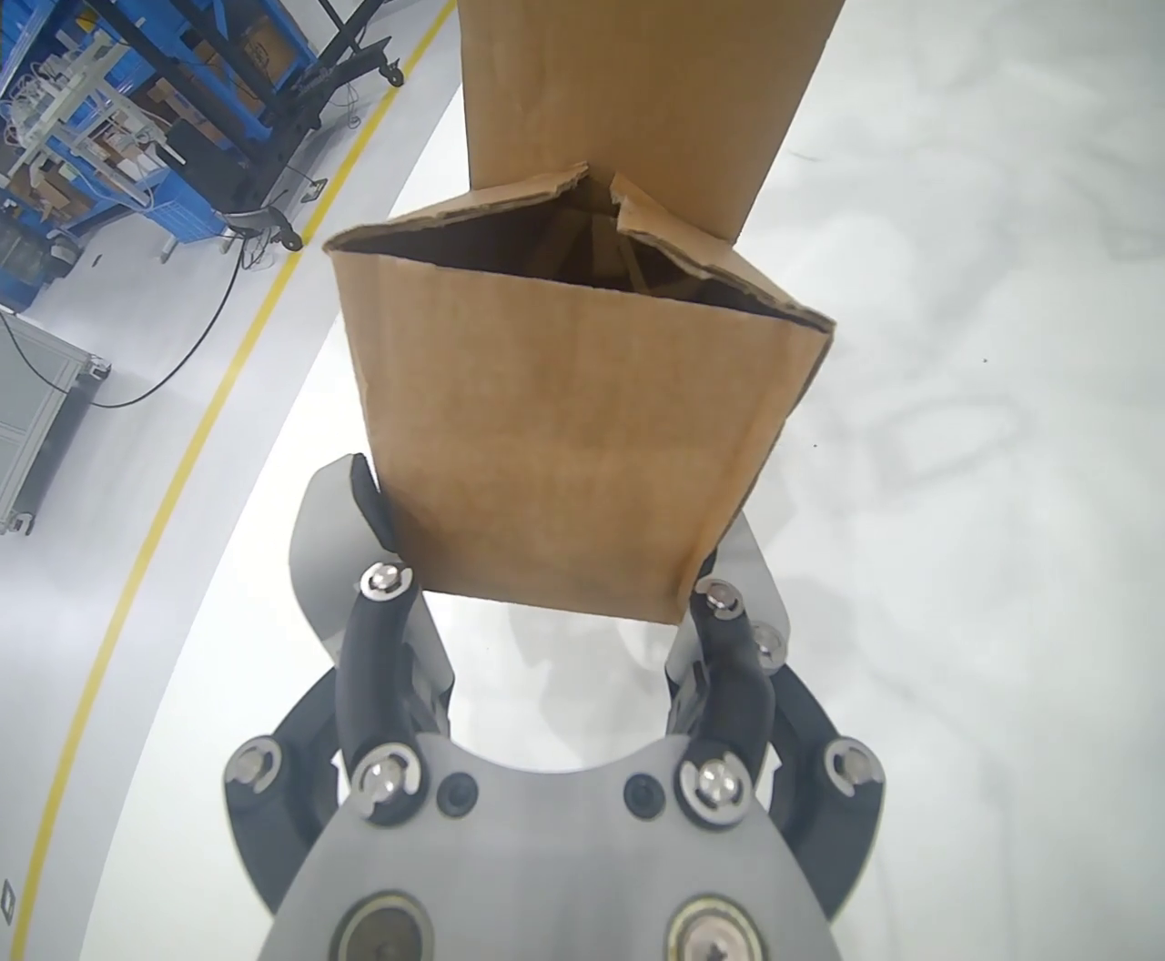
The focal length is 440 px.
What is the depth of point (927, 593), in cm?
14.4
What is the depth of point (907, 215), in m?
0.192
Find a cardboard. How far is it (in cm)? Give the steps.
Position in the image: (580, 379)
Endpoints: (337, 280), (742, 501)
Apparent span = √((742 − 337)² + (501 − 280)²) = 461 px
Real span ≈ 8.7 cm
Distance from the camera = focal length × real span / apparent span = 440 × 8.7 / 461 = 8.3 cm
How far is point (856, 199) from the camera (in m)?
0.204
